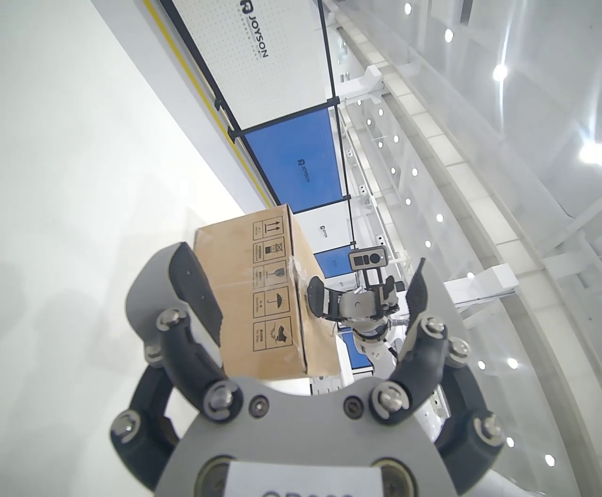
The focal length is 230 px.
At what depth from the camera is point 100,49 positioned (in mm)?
249

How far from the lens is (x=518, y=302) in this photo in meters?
4.77

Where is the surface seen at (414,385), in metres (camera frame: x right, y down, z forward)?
(0.031, 0.040, 0.064)

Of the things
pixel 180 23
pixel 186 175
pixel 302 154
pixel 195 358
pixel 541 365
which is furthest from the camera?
pixel 541 365

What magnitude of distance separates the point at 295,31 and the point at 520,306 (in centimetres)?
649.6

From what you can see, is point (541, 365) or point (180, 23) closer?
point (180, 23)

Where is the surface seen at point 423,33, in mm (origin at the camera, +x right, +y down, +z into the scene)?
(3156, -5849, 5629)

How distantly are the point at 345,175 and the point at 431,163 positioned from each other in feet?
15.10

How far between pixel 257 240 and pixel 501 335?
23.312ft

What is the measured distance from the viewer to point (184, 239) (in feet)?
1.12

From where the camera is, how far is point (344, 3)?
23.026ft

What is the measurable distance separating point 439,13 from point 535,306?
727.2cm

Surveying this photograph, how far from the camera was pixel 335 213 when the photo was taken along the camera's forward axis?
12.189ft

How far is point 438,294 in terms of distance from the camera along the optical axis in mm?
96

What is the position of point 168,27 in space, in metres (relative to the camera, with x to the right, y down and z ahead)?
(-1.012, -1.615, 1.500)

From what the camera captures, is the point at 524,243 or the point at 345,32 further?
the point at 345,32

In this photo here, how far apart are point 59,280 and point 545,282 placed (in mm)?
7049

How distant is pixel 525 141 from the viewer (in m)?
4.22

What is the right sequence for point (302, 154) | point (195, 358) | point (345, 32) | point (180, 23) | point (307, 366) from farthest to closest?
point (345, 32)
point (302, 154)
point (180, 23)
point (307, 366)
point (195, 358)

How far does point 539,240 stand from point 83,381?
22.580 feet

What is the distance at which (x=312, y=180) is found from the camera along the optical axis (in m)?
3.06

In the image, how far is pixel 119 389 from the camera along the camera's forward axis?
19.9 centimetres

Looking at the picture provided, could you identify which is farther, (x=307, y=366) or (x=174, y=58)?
(x=174, y=58)
